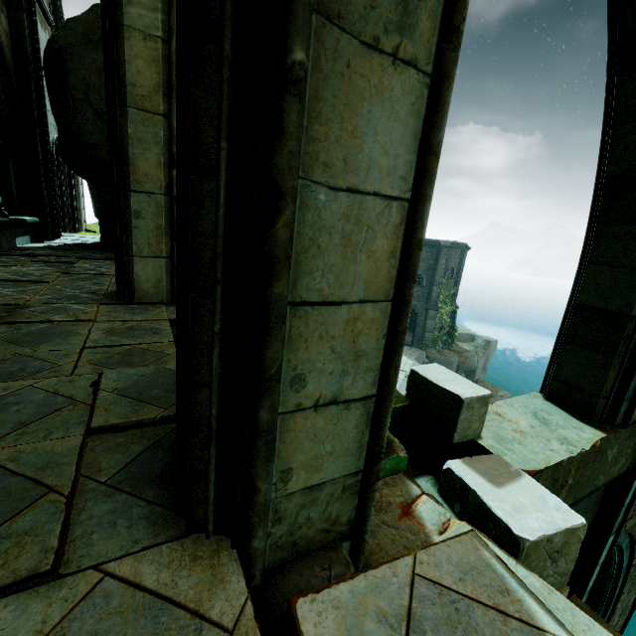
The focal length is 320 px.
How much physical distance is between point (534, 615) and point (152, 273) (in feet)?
16.3

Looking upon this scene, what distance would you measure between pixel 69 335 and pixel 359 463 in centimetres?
332

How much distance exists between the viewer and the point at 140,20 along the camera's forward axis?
12.3 ft

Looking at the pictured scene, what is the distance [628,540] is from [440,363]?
73.8 feet

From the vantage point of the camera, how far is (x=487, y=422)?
310cm

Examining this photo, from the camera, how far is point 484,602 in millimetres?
1183

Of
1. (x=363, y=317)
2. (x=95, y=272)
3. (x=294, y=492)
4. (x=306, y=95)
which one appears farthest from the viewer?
(x=95, y=272)

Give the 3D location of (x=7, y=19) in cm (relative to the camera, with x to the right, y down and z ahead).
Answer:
(-859, -826, 880)

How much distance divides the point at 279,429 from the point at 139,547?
727mm

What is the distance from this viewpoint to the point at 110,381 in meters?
2.25

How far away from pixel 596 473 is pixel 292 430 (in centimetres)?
382

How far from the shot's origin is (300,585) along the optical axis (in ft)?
4.06

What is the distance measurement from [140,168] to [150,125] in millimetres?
546

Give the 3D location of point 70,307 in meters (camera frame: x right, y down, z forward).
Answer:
(-3.10, -0.13, 3.98)

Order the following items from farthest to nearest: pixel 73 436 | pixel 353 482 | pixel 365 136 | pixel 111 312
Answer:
pixel 111 312, pixel 73 436, pixel 353 482, pixel 365 136

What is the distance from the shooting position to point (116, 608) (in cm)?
102

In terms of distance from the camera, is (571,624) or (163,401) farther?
(163,401)

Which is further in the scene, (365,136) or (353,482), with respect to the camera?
(353,482)

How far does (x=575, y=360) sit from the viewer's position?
3.44 meters

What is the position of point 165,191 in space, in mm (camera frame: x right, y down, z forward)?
(-2101, -1745, 4379)

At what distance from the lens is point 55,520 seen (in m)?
1.23

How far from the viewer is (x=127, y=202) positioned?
4.22 m

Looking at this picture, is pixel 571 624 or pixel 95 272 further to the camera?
pixel 95 272
